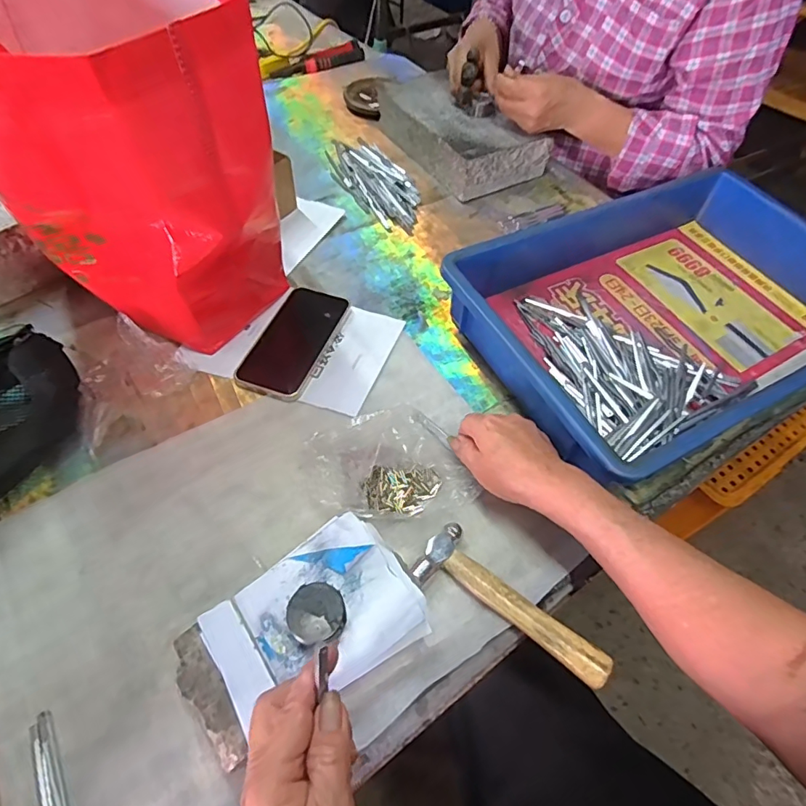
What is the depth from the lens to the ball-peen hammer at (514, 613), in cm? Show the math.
Opposite edges: (425, 548), (612, 669)
Real size across the view ≈ 17.5 cm
Size in pixels = sqrt((612 - 425)^2 + (669 - 548)^2) = 223 px
Focal length ≈ 490 px
Depth = focal length * real size / size in pixels = 490 * 17.5 / 223 = 38.5 cm
